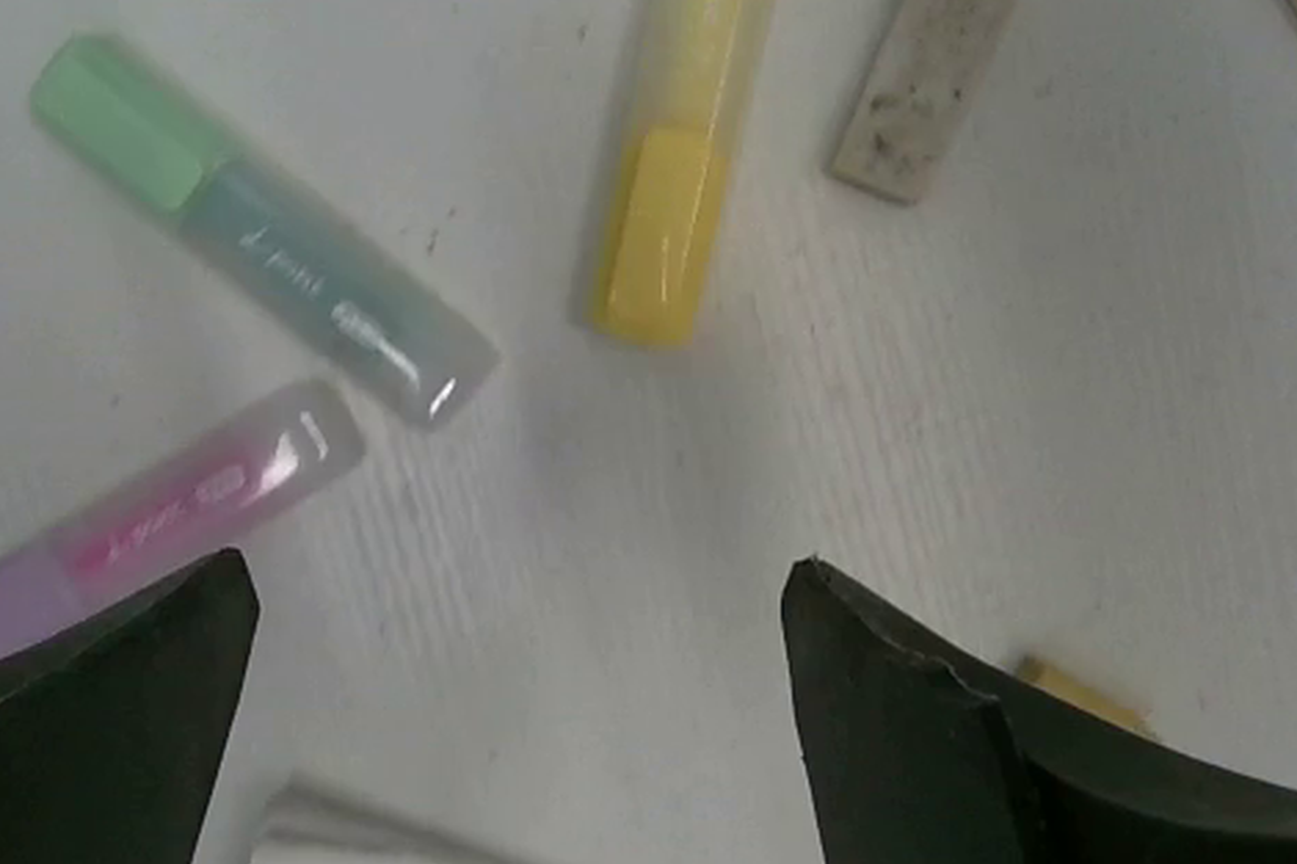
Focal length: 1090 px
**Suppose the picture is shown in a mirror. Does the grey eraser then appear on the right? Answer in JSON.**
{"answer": "no"}

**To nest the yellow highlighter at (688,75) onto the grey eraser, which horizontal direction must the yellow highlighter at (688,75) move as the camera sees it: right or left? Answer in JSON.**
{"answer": "right"}

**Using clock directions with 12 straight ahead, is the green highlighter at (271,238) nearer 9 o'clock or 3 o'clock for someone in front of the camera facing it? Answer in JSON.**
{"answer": "3 o'clock"}

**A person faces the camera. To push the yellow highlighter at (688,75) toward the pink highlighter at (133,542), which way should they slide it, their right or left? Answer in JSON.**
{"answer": "right"}

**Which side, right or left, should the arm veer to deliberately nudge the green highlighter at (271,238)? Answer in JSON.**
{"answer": "left"}

